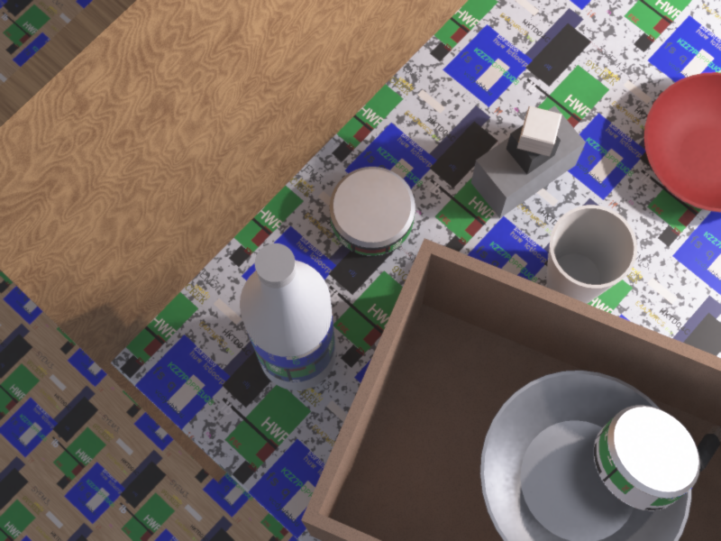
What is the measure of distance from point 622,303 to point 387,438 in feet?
0.888

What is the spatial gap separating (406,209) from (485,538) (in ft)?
1.067

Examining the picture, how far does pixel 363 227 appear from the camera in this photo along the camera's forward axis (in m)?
1.178

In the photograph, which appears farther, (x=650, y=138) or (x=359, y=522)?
(x=650, y=138)

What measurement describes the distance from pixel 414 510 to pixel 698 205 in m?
0.407

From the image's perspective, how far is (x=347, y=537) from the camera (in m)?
0.960

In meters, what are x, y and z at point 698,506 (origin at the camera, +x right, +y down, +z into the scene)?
(0.319, 0.222, 1.130)

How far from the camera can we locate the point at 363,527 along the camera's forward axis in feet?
3.695

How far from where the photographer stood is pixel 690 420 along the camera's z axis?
1154mm

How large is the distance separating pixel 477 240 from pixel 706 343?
246mm

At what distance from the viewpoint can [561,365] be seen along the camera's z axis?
46.06 inches

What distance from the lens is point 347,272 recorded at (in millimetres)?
1201

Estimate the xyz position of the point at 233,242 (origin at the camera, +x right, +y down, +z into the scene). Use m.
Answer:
(-0.128, -0.028, 1.211)

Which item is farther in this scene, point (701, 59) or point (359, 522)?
point (701, 59)

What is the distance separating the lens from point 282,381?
113.6cm

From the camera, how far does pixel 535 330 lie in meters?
1.111

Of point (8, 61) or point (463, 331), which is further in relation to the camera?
point (8, 61)
